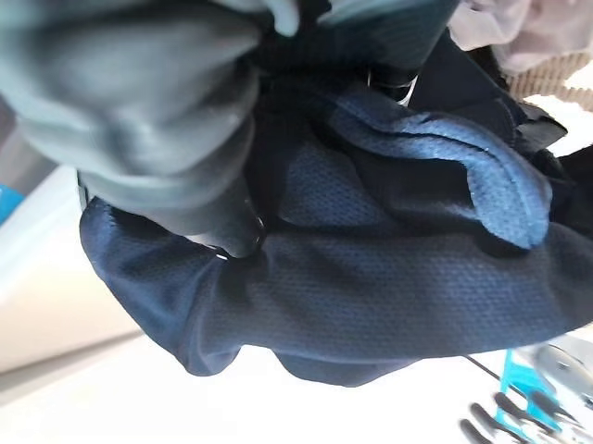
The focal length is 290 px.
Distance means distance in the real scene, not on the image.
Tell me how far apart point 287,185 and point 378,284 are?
1.49 inches

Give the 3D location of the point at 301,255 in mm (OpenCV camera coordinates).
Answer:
(5, 6, 84)

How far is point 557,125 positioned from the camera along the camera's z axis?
0.167 metres

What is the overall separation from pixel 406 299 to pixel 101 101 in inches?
2.99

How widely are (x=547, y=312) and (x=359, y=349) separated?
1.80 inches

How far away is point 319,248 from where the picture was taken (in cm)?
8.3

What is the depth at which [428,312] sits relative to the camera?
74 mm

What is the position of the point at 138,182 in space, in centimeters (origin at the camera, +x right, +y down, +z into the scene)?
(-3.1, -1.1, 6.2)

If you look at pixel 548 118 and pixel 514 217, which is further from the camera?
pixel 548 118

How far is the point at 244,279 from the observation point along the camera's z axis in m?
0.090

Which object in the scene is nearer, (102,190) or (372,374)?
(102,190)

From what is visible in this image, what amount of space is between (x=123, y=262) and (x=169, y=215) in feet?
0.134

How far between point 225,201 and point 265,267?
0.085ft

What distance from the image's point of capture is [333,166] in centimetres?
8.2

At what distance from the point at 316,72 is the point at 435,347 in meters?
0.082

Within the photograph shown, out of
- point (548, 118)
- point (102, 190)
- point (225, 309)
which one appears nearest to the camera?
point (102, 190)

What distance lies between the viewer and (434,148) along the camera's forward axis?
75 mm

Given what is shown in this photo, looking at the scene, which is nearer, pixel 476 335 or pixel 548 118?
pixel 476 335

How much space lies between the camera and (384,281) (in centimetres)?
7.6

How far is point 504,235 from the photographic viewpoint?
7.4cm

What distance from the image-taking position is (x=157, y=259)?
0.100 m

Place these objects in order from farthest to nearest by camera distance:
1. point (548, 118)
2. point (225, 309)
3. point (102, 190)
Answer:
point (548, 118) > point (225, 309) > point (102, 190)

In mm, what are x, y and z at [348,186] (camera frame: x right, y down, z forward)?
(18, -14, 81)
